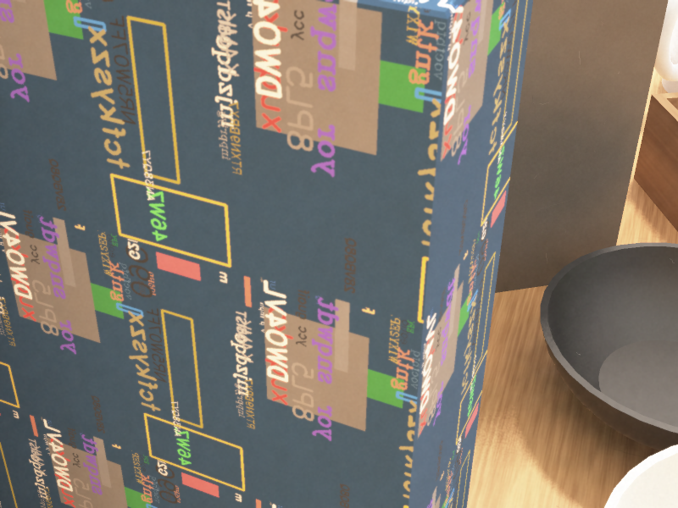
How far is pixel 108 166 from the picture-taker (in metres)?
0.216

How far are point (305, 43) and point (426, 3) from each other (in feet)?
0.078

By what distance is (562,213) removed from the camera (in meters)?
0.445

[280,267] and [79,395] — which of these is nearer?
[280,267]

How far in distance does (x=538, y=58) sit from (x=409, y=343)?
0.725ft

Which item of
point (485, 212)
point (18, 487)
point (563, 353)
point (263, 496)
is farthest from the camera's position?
point (563, 353)

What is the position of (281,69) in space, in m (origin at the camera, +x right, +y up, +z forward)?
(-0.011, 0.034, 0.184)

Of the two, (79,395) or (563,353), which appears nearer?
(79,395)

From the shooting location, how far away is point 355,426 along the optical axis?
228mm

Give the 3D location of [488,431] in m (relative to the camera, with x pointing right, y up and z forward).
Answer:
(0.058, -0.069, 0.391)

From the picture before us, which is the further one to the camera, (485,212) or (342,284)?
(485,212)

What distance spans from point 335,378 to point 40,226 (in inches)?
3.10

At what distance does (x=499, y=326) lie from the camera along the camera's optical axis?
0.443 m

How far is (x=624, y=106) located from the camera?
419mm

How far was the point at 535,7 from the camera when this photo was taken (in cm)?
38.2

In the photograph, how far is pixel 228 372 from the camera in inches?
9.32

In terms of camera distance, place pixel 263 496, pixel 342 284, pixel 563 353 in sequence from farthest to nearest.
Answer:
pixel 563 353
pixel 263 496
pixel 342 284

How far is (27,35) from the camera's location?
20.6cm

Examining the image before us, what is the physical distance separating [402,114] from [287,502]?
11.8 centimetres

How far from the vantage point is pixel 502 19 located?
0.200 m

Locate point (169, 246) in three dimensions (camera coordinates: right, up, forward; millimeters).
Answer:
(-38, 2, 222)

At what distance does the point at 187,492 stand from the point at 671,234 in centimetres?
32.1

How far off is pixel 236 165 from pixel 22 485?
157 millimetres
